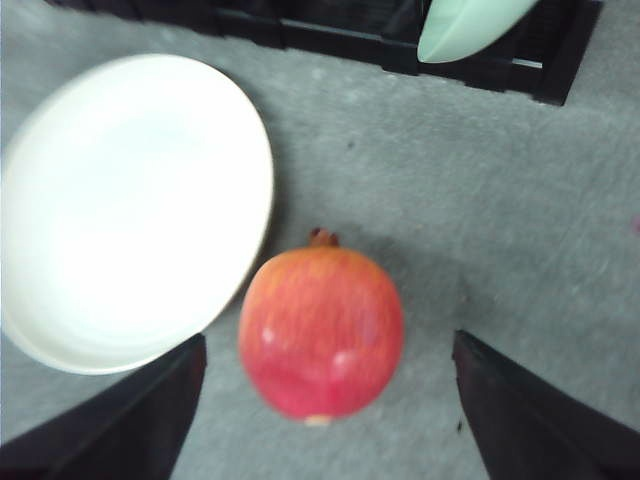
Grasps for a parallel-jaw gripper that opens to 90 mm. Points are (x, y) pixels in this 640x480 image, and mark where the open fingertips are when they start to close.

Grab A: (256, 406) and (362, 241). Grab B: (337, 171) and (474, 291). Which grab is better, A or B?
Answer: A

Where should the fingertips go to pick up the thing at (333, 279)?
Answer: [[307, 437], [341, 238]]

